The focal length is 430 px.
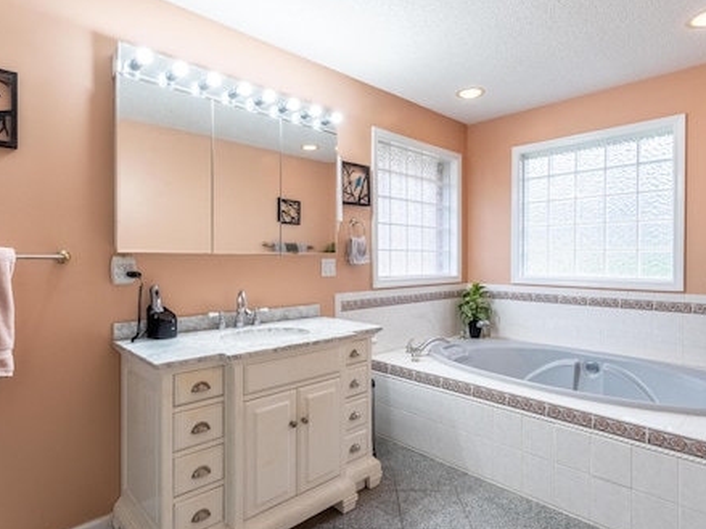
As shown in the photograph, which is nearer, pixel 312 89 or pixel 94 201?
pixel 94 201

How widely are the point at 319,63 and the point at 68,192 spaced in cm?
164

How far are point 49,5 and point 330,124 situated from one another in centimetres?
147

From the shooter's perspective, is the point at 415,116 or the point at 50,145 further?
the point at 415,116

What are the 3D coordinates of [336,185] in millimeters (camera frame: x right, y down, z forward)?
(-102, -511, 2778)

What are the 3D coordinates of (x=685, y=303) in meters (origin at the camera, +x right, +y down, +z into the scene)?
(2.12, 0.24, 2.74)

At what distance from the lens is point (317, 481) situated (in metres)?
1.98

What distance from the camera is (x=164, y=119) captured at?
2.02 meters

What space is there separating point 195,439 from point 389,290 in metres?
1.83

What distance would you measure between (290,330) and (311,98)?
4.67 ft

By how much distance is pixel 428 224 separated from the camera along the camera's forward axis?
365 centimetres

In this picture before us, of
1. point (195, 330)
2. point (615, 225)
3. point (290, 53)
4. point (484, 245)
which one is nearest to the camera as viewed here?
point (195, 330)

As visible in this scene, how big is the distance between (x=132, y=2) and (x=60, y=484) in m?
2.12

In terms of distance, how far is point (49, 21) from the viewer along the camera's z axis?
1728 millimetres

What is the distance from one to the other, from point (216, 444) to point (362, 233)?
1678 mm

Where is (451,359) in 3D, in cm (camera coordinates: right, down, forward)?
(68, 66, 301)

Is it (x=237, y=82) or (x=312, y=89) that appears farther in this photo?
(x=312, y=89)

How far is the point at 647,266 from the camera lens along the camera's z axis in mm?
2960

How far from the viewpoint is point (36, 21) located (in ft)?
5.56

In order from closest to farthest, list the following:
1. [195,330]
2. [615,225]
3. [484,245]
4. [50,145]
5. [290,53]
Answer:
[50,145] → [195,330] → [290,53] → [615,225] → [484,245]

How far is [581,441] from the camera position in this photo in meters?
2.01

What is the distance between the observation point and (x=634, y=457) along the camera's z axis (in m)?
1.85

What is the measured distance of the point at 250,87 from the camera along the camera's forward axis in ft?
7.42
